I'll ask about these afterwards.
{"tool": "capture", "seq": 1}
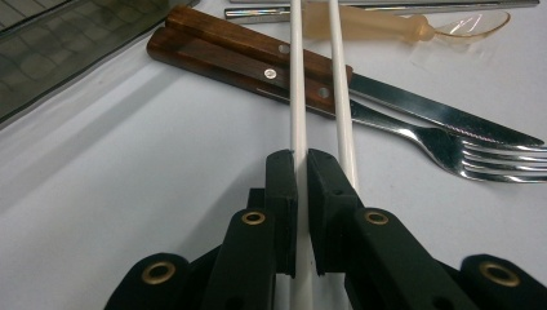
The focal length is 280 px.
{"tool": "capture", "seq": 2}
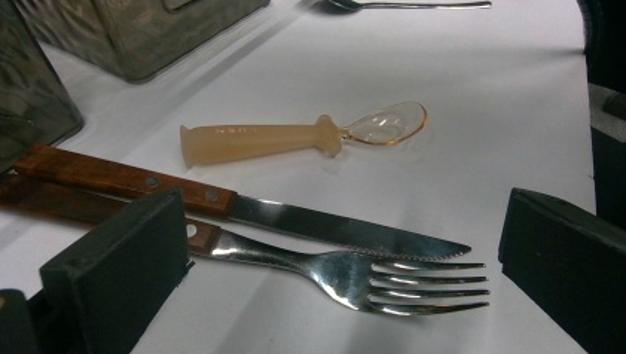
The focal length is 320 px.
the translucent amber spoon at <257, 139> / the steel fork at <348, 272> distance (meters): 0.078
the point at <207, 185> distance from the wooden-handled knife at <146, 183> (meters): 0.026
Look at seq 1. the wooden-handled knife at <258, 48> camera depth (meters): 0.137
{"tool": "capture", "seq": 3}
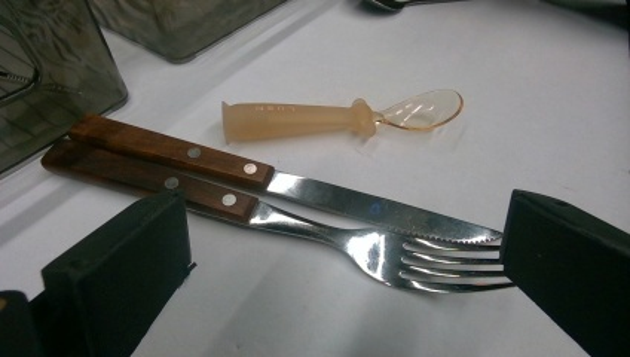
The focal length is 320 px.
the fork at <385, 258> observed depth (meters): 0.132
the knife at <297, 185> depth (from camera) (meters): 0.147
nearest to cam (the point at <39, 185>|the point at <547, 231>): point at <547, 231>
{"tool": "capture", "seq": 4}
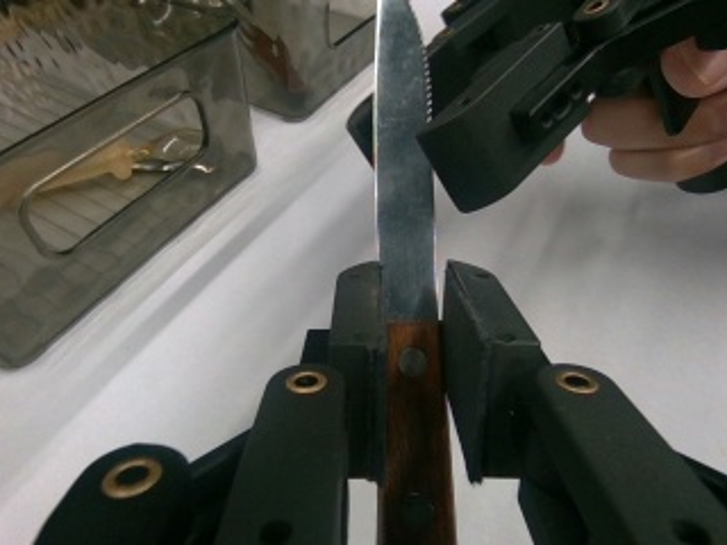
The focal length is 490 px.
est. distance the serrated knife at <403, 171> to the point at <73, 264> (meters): 0.143
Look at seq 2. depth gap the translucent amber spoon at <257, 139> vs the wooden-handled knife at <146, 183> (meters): 0.021
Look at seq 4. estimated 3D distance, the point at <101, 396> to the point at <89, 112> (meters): 0.099
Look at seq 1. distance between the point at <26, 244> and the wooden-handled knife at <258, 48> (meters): 0.121
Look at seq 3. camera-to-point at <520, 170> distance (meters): 0.170
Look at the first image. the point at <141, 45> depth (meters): 0.142
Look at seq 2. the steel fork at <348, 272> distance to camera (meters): 0.131
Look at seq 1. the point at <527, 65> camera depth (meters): 0.176
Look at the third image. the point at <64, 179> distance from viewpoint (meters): 0.145
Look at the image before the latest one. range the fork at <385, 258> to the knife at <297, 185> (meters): 0.049
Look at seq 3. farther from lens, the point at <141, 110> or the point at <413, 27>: point at <413, 27>
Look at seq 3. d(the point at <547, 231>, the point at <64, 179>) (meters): 0.182
